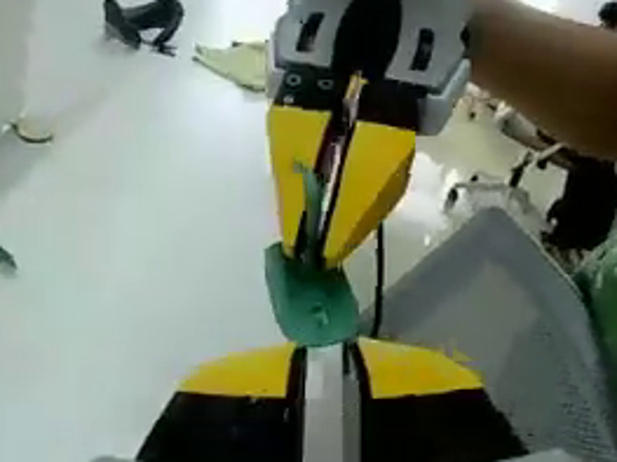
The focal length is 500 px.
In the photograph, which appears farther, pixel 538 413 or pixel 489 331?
pixel 489 331

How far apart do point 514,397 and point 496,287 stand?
0.092 metres

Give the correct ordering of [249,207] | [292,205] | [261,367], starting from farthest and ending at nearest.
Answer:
[249,207] → [292,205] → [261,367]

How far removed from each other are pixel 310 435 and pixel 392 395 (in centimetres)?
30.1

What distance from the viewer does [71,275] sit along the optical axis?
0.403 metres

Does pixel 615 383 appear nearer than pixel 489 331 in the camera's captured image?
Yes

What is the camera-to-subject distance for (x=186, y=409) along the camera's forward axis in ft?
0.269

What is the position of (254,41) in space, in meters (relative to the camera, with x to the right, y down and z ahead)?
(-0.134, -0.455, 1.132)

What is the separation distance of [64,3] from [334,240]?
43.54 inches

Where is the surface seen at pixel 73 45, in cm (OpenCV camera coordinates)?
(-42.9, -31.2, 77.7)

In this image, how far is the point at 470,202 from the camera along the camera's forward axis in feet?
8.244

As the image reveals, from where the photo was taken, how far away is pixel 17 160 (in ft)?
1.600

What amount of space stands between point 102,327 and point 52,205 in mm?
162

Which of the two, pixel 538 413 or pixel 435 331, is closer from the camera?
pixel 538 413

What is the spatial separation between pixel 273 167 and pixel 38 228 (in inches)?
14.65

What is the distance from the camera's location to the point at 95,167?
534 mm

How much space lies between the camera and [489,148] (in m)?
3.407

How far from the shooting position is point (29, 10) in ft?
1.512

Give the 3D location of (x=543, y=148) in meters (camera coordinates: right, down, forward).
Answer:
(1.122, -0.348, 2.165)

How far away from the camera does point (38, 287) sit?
0.377 metres

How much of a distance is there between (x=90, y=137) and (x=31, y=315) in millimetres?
299

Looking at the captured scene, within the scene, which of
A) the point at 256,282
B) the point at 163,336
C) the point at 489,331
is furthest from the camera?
the point at 256,282

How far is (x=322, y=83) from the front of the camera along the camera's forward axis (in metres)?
0.169
